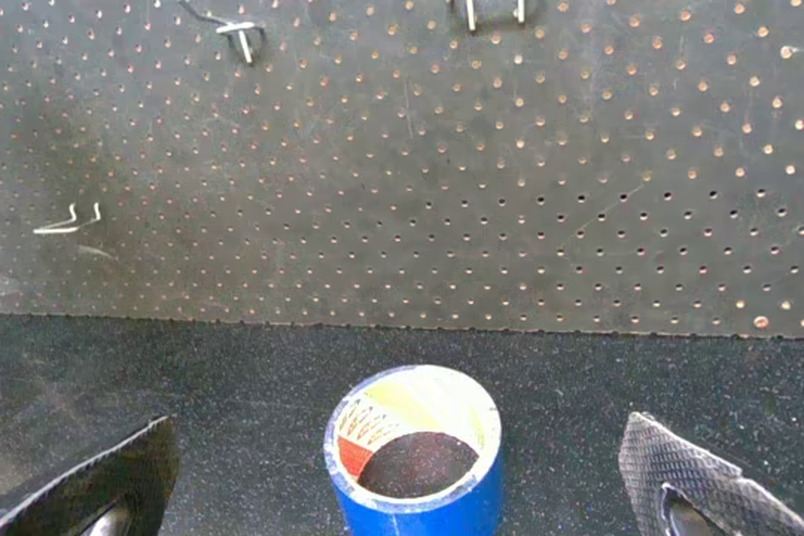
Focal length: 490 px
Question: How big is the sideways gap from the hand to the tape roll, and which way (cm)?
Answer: 0.5 centimeters right, roughly.

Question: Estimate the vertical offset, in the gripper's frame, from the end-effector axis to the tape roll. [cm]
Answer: Roughly 14.8 centimeters down.

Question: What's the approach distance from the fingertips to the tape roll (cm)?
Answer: 14.0 centimeters ahead.

